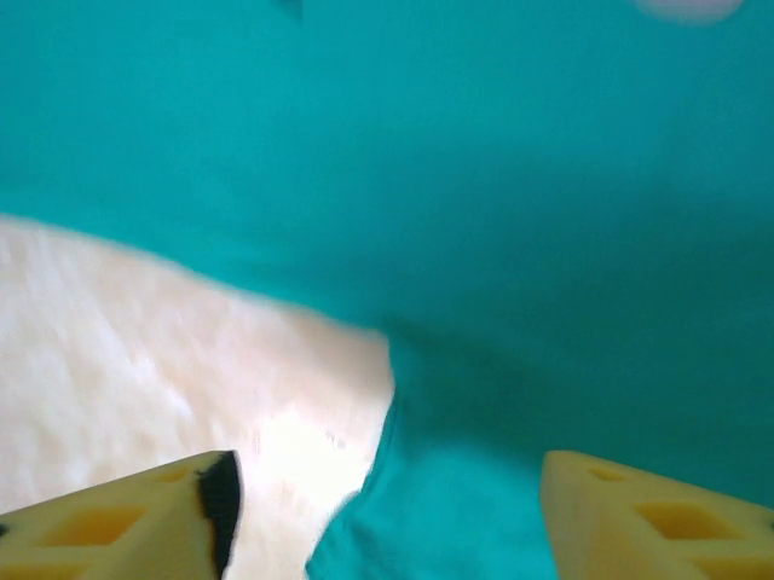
### Looking at the image, is the teal soft cloth t-shirt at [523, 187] situated on the gripper's left or right?
right

### For this image, determine the depth of the teal soft cloth t-shirt. (in inches)
5.4

